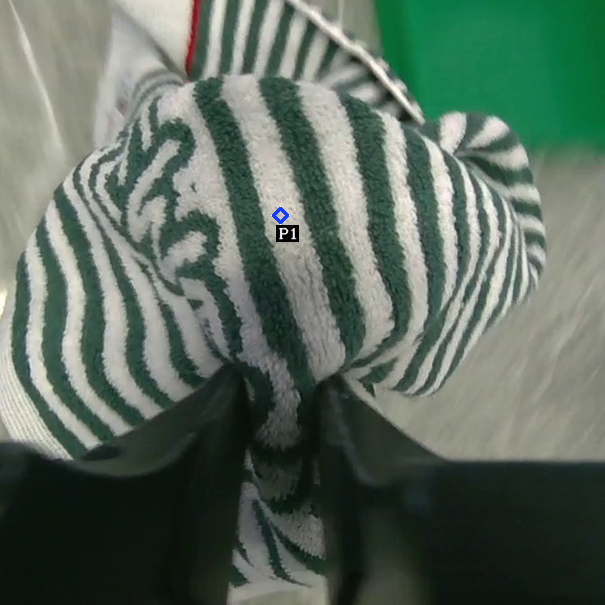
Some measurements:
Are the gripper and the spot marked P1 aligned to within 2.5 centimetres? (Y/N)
N
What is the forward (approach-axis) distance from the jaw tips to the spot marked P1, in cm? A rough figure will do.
1 centimetre
